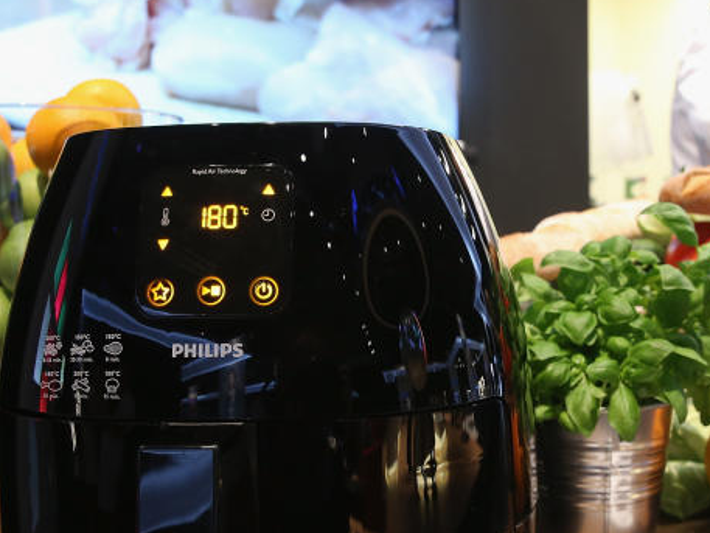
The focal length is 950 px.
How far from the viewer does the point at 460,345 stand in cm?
41

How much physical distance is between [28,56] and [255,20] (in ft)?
1.82

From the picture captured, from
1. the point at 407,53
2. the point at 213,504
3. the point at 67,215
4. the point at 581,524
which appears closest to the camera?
the point at 213,504

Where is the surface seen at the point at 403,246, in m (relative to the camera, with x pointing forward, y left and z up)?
(0.41, -0.02, 0.01)

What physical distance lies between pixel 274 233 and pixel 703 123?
6.53ft

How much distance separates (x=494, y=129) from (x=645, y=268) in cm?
228

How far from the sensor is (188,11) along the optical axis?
7.41 ft

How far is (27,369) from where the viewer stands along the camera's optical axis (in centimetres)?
43

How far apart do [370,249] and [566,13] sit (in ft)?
9.19

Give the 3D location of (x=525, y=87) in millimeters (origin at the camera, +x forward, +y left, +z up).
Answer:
(2902, -525, 544)

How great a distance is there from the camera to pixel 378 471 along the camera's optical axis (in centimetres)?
39

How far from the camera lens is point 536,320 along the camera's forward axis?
1.98 ft

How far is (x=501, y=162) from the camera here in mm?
2849

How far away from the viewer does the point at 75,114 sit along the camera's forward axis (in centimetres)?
68

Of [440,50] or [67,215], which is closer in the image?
[67,215]

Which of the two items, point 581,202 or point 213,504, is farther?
point 581,202

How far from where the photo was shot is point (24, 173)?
0.75 meters

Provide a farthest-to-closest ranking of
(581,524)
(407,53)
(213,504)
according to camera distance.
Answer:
(407,53) → (581,524) → (213,504)

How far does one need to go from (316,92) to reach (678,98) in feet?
2.96

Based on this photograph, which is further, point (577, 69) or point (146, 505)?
point (577, 69)

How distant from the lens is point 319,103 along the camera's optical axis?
2.44 m

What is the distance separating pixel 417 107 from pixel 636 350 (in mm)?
2111

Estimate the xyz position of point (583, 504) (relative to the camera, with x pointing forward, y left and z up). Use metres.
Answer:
(0.59, -0.15, -0.15)
